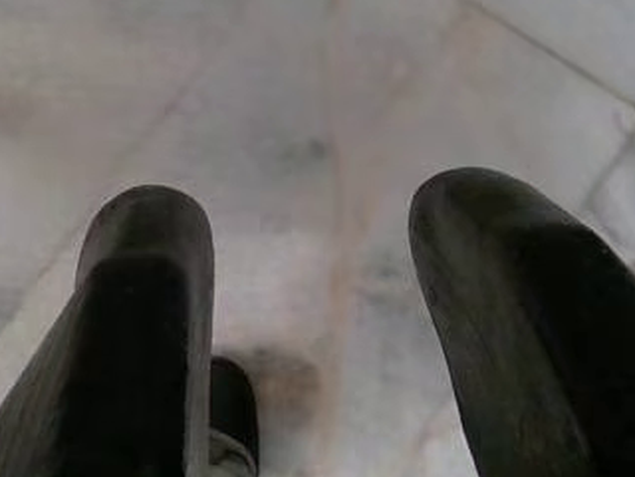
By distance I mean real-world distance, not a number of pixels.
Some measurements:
<question>Point <427, 444> and point <360, 130>: distance?</question>
<answer>10.0 in</answer>
<question>Depth-wise, which is further back, point <185, 14> or point <12, 414>?</question>
<answer>point <185, 14></answer>
<question>What distance is point <427, 444> from the camera at?</question>
<answer>25.6 in</answer>
<question>Could you estimate how far point <102, 128> is from the camera?</question>
<answer>25.5 in</answer>
<question>Is point <157, 14> out past 50 in from the camera?</question>
<answer>no</answer>
<question>For this image, determine the depth of point <239, 82>.</question>
<answer>25.7 in</answer>
